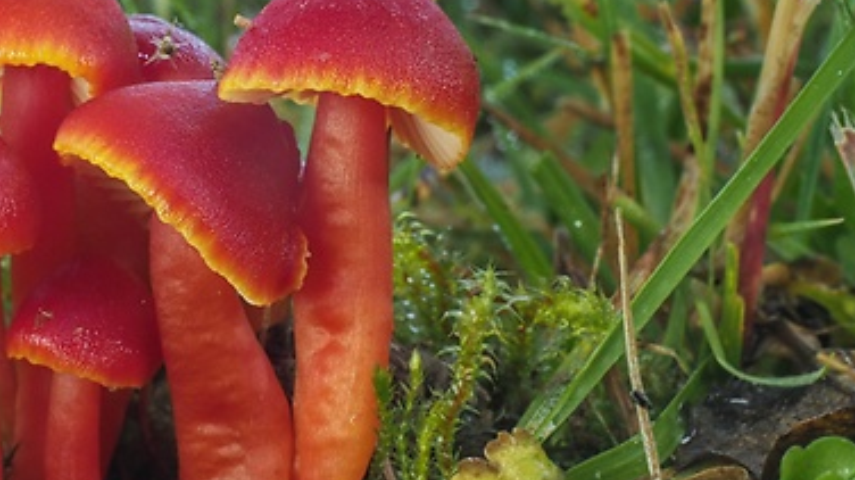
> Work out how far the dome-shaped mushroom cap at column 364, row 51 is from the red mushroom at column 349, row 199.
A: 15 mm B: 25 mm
A: 15 mm
